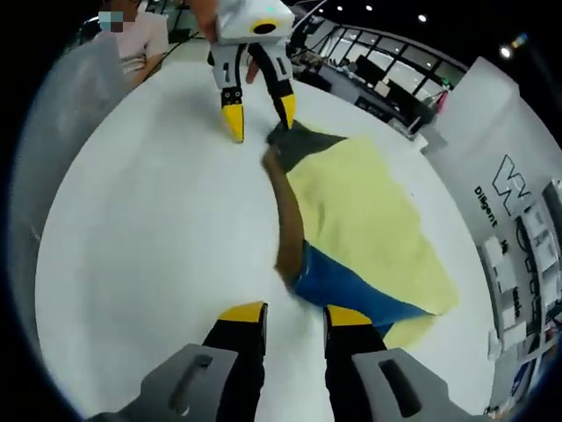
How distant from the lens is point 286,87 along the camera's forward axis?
0.636 feet

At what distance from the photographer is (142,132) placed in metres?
0.15

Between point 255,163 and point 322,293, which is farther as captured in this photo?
point 255,163

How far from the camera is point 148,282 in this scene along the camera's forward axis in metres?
0.09

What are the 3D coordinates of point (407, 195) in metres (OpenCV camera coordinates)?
(0.241, -0.050, 0.335)

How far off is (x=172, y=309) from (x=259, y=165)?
16.4cm

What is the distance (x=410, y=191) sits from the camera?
0.36 meters

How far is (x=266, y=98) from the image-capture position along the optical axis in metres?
0.32

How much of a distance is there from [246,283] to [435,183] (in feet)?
2.53

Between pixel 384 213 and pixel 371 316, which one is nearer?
pixel 371 316

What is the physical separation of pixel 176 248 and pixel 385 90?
2.80 m

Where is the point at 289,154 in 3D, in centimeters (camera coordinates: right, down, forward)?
(-0.3, -7.9, 21.6)

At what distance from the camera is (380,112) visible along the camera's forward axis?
181.0 cm

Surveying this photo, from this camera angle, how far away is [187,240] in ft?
0.40

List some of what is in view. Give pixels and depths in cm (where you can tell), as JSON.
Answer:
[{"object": "garment", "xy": [360, 220], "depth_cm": 20.1}, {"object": "pink shirt", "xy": [145, 44]}]

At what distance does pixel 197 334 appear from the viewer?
0.300 feet

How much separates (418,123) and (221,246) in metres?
2.75

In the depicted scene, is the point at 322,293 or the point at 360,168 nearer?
the point at 322,293
